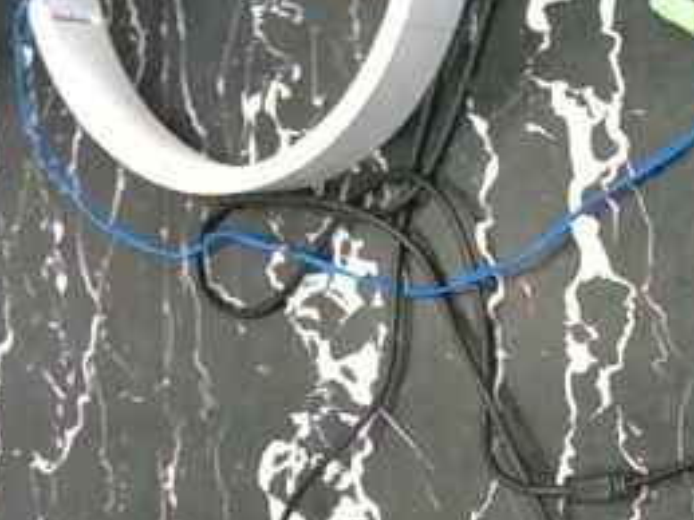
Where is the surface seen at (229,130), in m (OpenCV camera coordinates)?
(-0.043, -0.048, 0.464)

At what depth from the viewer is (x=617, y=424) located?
0.34 meters

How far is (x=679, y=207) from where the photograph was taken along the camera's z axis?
335 millimetres

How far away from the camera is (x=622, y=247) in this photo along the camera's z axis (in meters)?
0.35

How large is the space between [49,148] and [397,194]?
20.0 centimetres

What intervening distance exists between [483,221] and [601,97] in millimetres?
55

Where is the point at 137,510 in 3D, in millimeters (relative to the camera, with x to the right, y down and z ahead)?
(-84, 104, 484)

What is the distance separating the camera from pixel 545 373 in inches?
14.18

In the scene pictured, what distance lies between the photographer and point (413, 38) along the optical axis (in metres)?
0.37

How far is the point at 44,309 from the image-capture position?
1.753ft

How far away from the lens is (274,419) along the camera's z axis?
43.6 cm

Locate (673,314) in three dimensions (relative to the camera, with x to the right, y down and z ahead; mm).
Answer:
(96, 16, 332)

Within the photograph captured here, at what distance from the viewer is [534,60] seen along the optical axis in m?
0.37

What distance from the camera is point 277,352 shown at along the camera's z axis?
438 mm
